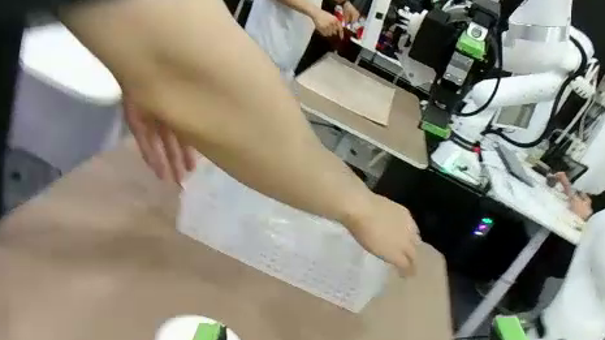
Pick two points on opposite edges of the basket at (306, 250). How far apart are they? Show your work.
Physical size ≈ 28.1 cm
Edges: (184, 191), (382, 288)
Size in pixels = √((382 - 184)² + (288 - 191)²) = 220 px
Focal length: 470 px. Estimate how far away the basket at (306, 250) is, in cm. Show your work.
Depth = focal length · physical size / size in pixels = 470 · 28.1 / 220 = 60.0 cm
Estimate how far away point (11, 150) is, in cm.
117.6
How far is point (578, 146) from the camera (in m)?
4.21
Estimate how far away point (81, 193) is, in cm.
55.2
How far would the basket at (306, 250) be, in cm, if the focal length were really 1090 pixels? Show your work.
Depth = focal length · physical size / size in pixels = 1090 · 28.1 / 220 = 139.2 cm
